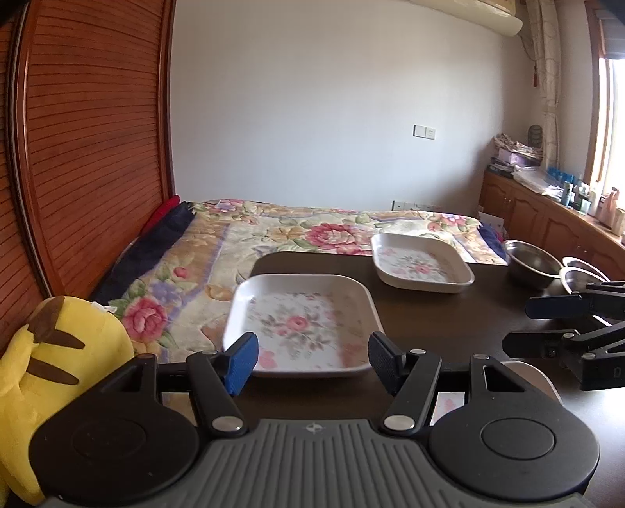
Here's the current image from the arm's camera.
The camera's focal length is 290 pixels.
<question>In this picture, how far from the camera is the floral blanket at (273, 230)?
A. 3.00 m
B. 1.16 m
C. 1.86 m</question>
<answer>B</answer>
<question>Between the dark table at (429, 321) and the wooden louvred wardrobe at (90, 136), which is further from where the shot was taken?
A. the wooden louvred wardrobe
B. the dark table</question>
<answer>A</answer>
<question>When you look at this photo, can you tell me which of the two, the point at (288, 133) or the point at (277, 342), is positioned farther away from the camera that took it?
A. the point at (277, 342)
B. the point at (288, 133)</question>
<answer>B</answer>
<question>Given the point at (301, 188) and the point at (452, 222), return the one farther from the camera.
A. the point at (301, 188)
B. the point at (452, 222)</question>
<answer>A</answer>
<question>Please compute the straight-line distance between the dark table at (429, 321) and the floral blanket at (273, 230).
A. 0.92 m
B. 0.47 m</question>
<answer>A</answer>
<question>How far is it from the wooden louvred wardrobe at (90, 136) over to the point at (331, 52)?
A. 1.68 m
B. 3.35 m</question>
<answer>A</answer>
